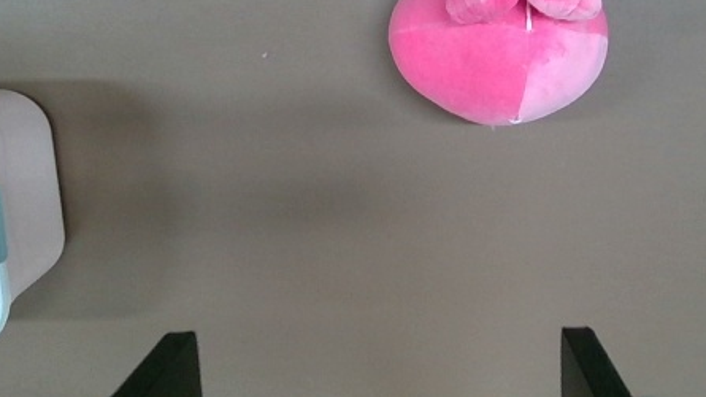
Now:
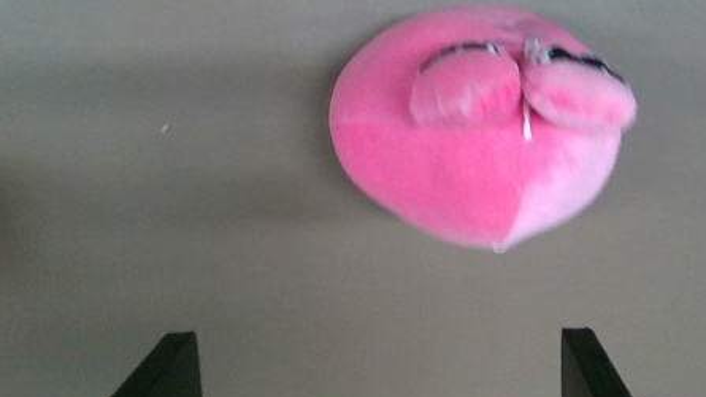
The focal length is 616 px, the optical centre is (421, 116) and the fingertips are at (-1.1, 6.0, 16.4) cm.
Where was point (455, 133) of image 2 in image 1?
[478, 28]
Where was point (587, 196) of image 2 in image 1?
[579, 79]
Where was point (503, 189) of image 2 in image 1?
[514, 69]
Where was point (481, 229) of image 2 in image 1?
[500, 103]
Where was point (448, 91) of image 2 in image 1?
out of view
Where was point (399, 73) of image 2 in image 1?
out of view
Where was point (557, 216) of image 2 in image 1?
[556, 94]
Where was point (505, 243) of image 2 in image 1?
[519, 116]
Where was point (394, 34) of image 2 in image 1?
out of view
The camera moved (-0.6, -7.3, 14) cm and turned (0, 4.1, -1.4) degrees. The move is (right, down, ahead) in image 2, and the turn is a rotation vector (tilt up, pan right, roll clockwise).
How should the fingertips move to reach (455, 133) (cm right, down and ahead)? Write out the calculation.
Same point in image 1: (478, 28)
Lens distortion: small
Corrected for the turn = (478, 28) rotated by (0, -4.1, 1.4) degrees = (436, 29)
Disparity in y = 29 - 133 = -104 px
Pixels from centre = 29 - 116 = -87 px
Depth = (focal length · move down - pixels from centre · move ahead) / disparity = (616 · (-7.3) - (-87) · 14) / (-104) = (-4496.8 - (-1218)) / (-104) = -3278.8 / (-104) = 31.5 cm
Right of the camera = (x - centre x) · depth / focal length = (455 - 421) · 31.5 / 616 = 1.7 cm
Down from the camera = (y - centre y) · depth / focal length = (133 - 116) · 31.5 / 616 = 0.9 cm
From the fingertips = (right, down, depth) - fingertips = (1.7, 0.9, 31.5) - (-1.1, 6.0, 16.4) = (2.8, -5.1, 15.1) cm
Between the fingers? no
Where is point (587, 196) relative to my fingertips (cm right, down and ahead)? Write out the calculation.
Same point in image 1: (579, 79)
Lens distortion: small
Corrected for the turn = (579, 79) rotated by (0, -4.1, 1.4) degrees = (534, 83)
Disparity in y = 83 - 196 = -113 px
Pixels from centre = 83 - 116 = -33 px
Depth = (focal length · move down - pixels from centre · move ahead) / disparity = (616 · (-7.3) - (-33) · 14) / (-113) = (-4496.8 - (-462)) / (-113) = -4034.8 / (-113) = 35.7 cm
Right of the camera = (x - centre x) · depth / focal length = (587 - 421) · 35.7 / 616 = 9.6 cm
Down from the camera = (y - centre y) · depth / focal length = (196 - 116) · 35.7 / 616 = 4.6 cm
From the fingertips = (right, down, depth) - fingertips = (9.6, 4.6, 35.7) - (-1.1, 6.0, 16.4) = (10.7, -1.4, 19.3) cm
Between the fingers? no
